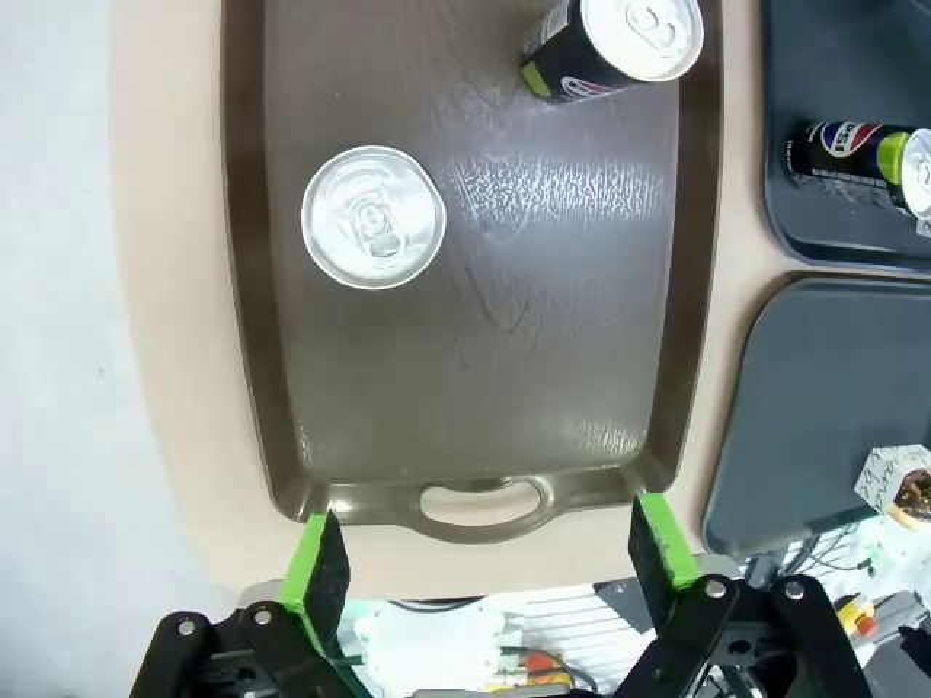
<question>Would pulling the black-and-green can at pixel [618, 44] to the right bring it closer to the centre of the photo?
Options: yes | no</question>
<answer>no</answer>
<question>If a push sent the grey patterned can at pixel [374, 217] sliding toward the black-and-green can at pixel [618, 44], which direction would it head from the camera's viewpoint, left or right?
Options: right | left</question>
<answer>right</answer>
<question>Trimming the image upward from its lower edge, which of the grey patterned can at pixel [374, 217] or the black-and-green can at pixel [618, 44] is the last to be trimmed off?
Options: the black-and-green can | the grey patterned can</question>
<answer>the black-and-green can</answer>
